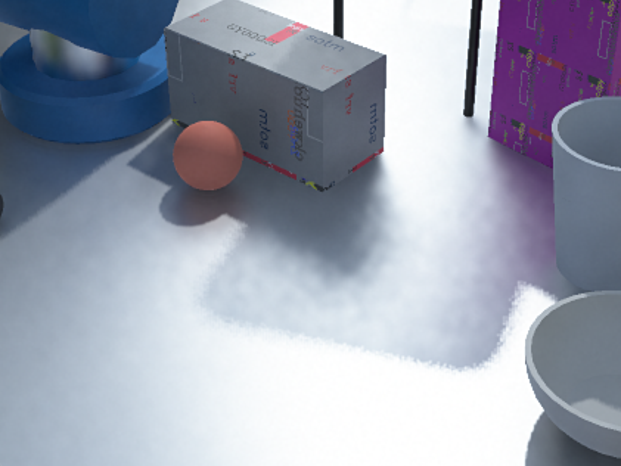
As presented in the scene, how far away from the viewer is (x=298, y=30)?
2.501 ft

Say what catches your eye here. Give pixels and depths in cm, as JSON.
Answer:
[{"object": "box", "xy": [279, 90], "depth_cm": 72.1}]

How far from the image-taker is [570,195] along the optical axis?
62.7 cm

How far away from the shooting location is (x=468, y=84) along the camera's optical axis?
79.8cm

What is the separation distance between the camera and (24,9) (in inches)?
29.81

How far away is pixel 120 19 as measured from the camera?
2.463 feet

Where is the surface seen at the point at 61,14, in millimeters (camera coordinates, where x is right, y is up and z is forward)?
(-154, 136, 738)

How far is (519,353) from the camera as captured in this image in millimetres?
618

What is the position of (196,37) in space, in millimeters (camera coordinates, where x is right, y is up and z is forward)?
(-72, 124, 755)

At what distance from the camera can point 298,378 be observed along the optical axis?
0.604m

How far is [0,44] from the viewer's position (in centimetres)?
90.6
